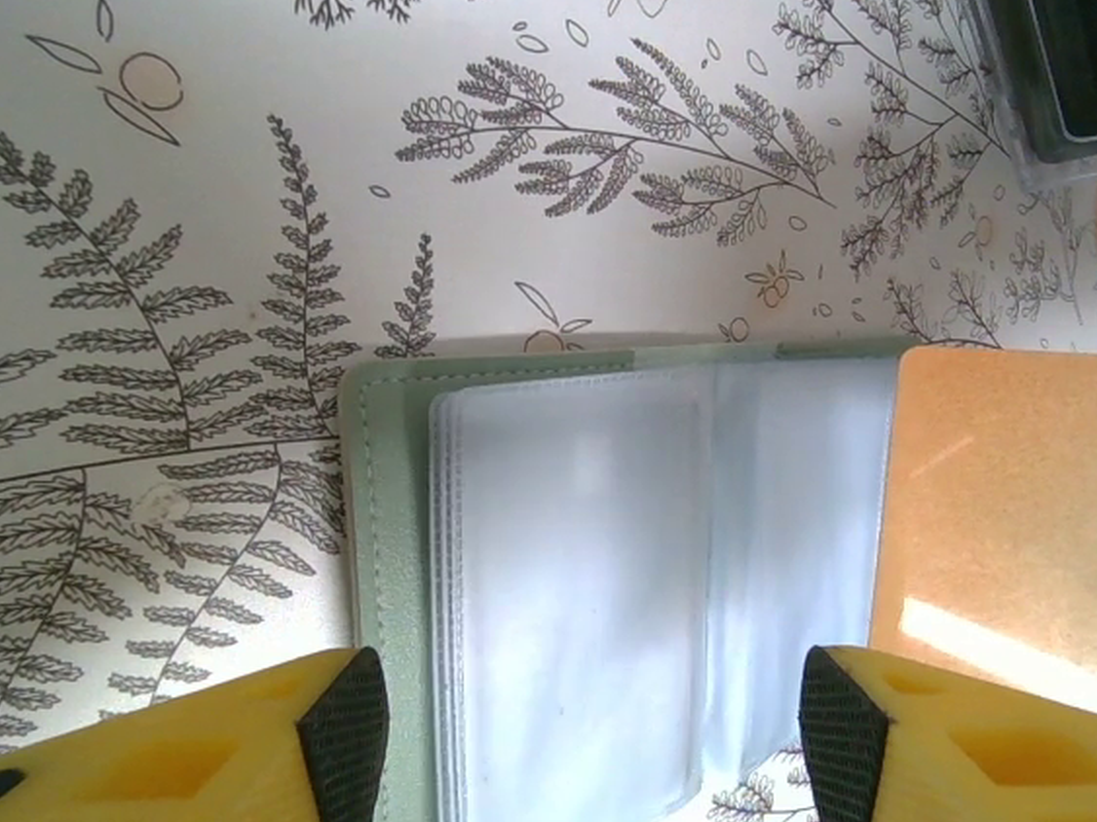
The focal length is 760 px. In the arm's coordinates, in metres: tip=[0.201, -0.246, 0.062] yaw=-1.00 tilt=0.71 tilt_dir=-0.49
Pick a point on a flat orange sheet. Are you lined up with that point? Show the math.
Flat orange sheet: pixel (1012, 509)
Going straight down, the gripper lands at: (423, 574)
Error right in the image ≈ 0.072 m
Error up in the image ≈ 0.013 m
Image right, in the arm's axes = (cos(yaw), sin(yaw)) = (cos(-1.00), sin(-1.00)) = (0.540, -0.841)
Image up, in the arm's axes = (-sin(yaw), cos(yaw)) = (0.841, 0.540)
Move = error right × image right + error up × image up = 0.072 × (0.540, -0.841) + 0.013 × (0.841, 0.540) = (0.050, -0.054) m
New position = tip + move = (0.201, -0.246) + (0.050, -0.054) = (0.251, -0.300) m
Distance to move = √(0.050² + (-0.054)²) = 0.074 m
Lined up (within 0.02 m)? 0.074 ≥ 0.02, so no
